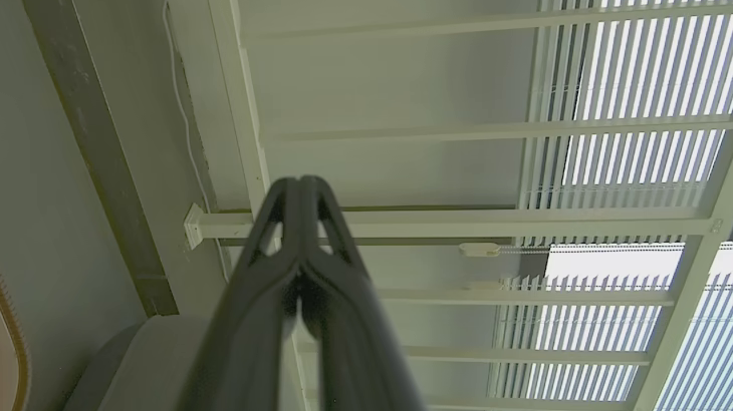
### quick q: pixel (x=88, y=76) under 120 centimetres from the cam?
Yes.

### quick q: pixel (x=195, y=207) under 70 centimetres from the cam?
No.

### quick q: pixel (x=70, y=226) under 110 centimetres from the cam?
Yes.

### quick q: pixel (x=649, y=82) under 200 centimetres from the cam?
Yes.

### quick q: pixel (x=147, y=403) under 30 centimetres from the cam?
No.

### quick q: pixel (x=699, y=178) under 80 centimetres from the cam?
No.

